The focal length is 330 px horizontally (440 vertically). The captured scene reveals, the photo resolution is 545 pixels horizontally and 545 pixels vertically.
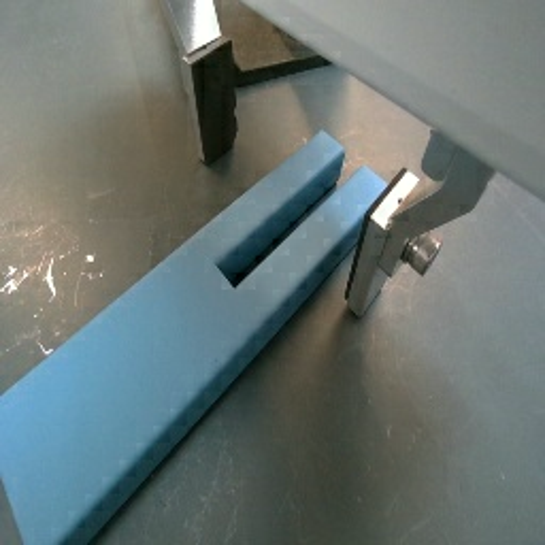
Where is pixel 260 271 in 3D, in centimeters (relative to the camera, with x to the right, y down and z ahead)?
(-0.2, 0.0, 11.9)

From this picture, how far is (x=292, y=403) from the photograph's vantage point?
0.11 meters

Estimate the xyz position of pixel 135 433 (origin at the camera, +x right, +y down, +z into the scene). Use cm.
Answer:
(-3.7, 3.4, 9.3)

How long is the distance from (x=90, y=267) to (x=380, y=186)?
12.4 centimetres

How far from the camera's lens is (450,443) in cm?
10.9

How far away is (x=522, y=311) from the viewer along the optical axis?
0.13 metres

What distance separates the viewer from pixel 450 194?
0.254 ft

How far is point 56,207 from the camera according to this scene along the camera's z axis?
0.15 m

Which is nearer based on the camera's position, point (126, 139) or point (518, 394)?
point (518, 394)

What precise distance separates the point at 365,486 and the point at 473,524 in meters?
0.03

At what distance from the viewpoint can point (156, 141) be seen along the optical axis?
0.567 feet

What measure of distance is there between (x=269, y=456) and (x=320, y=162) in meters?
0.09

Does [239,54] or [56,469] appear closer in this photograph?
[56,469]

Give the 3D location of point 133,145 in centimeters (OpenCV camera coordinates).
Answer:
(-6.9, -4.9, 17.1)

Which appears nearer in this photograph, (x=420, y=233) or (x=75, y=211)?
(x=420, y=233)

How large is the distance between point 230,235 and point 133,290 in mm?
38

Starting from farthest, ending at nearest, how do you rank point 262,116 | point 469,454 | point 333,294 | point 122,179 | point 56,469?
point 262,116
point 122,179
point 333,294
point 469,454
point 56,469

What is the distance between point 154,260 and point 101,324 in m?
0.04

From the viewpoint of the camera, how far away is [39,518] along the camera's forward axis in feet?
0.27

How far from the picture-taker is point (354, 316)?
13.0cm

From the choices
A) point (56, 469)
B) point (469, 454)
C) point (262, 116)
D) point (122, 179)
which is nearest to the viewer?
point (56, 469)

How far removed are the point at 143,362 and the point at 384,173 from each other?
5.18 inches

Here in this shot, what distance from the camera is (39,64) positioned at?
0.661 feet
